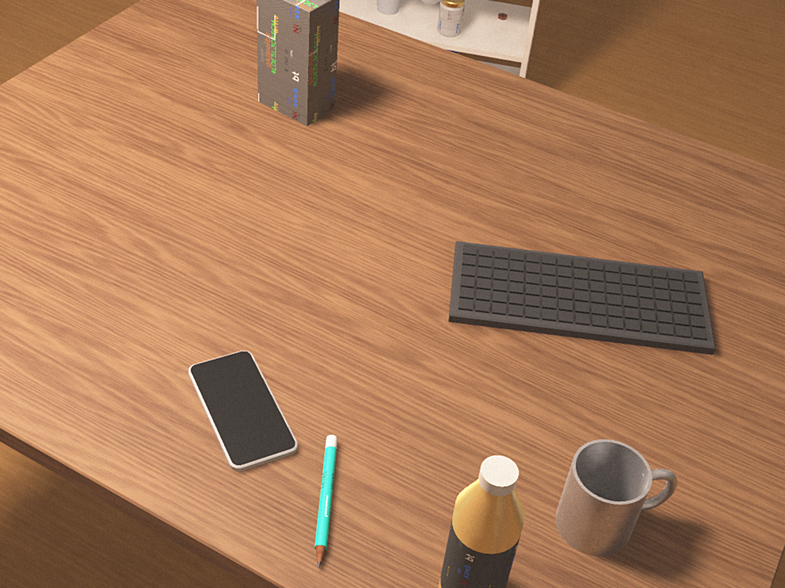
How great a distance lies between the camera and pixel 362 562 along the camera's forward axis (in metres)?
0.970

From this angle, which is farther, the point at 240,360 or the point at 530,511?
the point at 240,360

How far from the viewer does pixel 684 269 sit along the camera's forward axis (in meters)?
1.300

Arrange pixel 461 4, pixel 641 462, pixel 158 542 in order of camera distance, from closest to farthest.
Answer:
pixel 641 462
pixel 158 542
pixel 461 4

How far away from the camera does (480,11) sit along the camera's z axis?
114.39 inches

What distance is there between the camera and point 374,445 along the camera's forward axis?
1.068 metres

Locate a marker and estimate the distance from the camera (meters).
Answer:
[326, 498], 1.004 meters

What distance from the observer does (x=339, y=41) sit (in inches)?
63.95

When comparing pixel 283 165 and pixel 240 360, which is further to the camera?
pixel 283 165

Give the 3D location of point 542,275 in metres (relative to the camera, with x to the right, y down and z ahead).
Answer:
(0.177, -0.022, 1.247)

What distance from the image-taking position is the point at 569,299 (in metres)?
1.223

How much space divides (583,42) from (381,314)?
7.441 feet

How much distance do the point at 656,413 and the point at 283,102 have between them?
671mm

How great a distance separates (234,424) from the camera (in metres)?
1.063

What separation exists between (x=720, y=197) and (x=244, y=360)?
690mm

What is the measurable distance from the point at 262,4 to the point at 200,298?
0.426m

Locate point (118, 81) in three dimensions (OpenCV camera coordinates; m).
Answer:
(-0.389, -0.302, 1.501)

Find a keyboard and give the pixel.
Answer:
(580, 298)

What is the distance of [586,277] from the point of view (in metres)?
1.250
